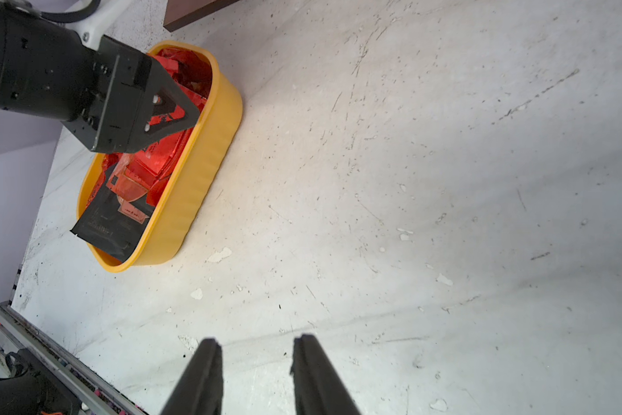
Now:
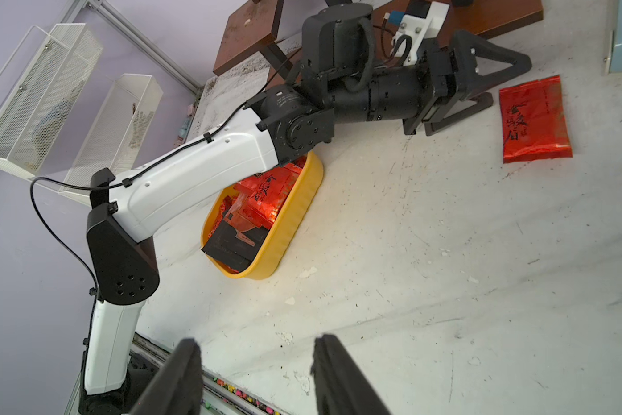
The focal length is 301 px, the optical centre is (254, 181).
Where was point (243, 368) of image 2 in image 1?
[139, 381]
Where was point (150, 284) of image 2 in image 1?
moved
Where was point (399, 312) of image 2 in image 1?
[336, 321]
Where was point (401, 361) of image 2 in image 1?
hidden
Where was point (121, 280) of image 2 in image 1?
moved
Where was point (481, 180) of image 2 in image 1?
[467, 121]
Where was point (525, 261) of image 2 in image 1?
[526, 255]
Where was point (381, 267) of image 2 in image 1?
[315, 254]
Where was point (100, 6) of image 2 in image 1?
out of view
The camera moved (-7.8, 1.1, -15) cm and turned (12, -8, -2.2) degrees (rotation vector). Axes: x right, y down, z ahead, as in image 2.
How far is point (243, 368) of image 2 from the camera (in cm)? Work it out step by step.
Same point in image 1: (139, 381)
Lens distortion: small, but non-square pixels can throw off triangulation
Depth by eye ≈ 45.9 cm
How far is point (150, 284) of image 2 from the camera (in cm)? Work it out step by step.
Same point in image 1: it moved, so can't triangulate
Depth by eye ≈ 35.4 cm
